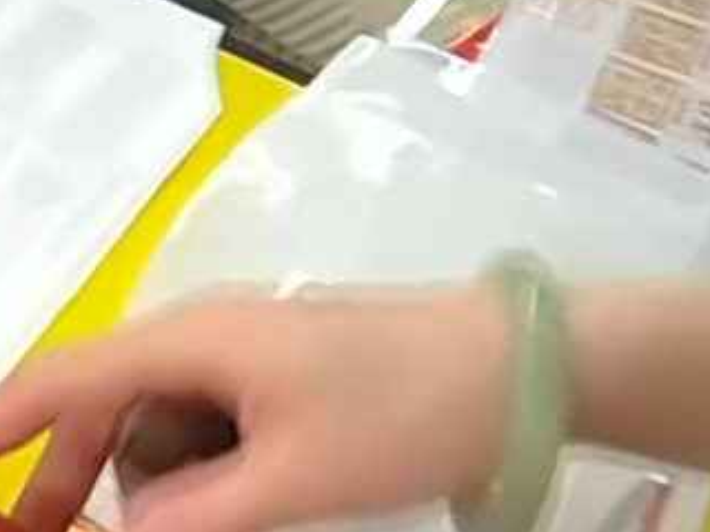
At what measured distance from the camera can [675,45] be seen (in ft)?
1.998

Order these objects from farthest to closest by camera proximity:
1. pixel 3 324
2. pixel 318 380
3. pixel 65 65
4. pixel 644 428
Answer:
pixel 65 65 > pixel 3 324 > pixel 644 428 > pixel 318 380

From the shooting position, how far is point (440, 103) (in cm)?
55.9

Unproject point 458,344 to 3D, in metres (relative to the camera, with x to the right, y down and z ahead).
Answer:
(0.024, 0.019, 0.327)

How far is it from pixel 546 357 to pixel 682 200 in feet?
0.800

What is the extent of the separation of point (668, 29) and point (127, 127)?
0.837 feet

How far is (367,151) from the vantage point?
0.541m

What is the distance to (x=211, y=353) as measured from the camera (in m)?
0.318

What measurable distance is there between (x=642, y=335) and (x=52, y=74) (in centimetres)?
27.8

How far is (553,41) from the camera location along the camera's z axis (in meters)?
0.600

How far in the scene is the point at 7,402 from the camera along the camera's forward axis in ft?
1.055

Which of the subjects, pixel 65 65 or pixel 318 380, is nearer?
pixel 318 380

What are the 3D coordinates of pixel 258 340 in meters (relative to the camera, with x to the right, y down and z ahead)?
(-0.024, 0.018, 0.320)

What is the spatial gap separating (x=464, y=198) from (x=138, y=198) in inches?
5.23

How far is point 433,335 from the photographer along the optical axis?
32.7 centimetres

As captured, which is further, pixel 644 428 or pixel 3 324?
pixel 3 324

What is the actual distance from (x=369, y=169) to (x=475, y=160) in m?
0.045

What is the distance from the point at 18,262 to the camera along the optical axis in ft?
1.594

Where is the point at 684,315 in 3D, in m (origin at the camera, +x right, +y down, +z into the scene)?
(0.082, 0.012, 0.355)

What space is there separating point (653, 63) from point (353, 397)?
13.11 inches

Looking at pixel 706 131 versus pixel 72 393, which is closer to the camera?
pixel 72 393

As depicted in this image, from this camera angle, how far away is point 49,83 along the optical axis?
0.523 meters

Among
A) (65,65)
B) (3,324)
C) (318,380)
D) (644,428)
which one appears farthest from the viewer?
(65,65)
